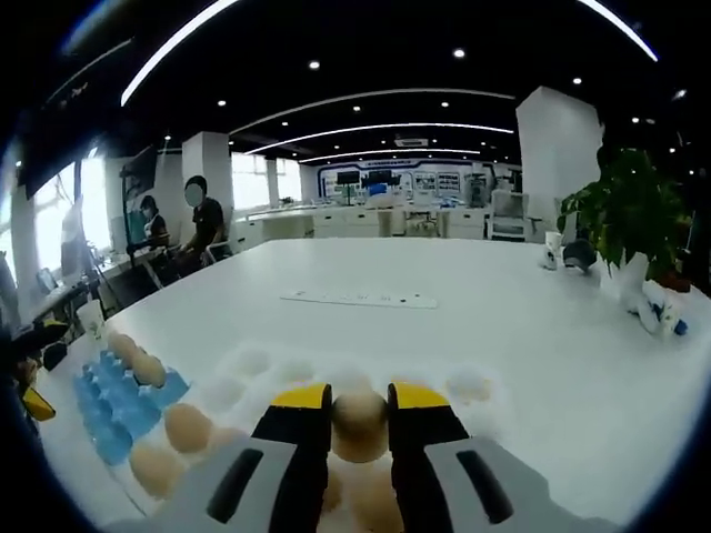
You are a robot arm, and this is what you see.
What is the direct line distance between pixel (467,261) and the held egg at (360,422)? Answer in inches. Number only.
23.8
What is the direct line distance between the white tray at (256,366) and the long white strip at (356,298)? Answer in inches. Number only.
9.9
What is the direct line distance between pixel (466,244) and pixel (212,188)? Answer in inches. Number only.
176.4
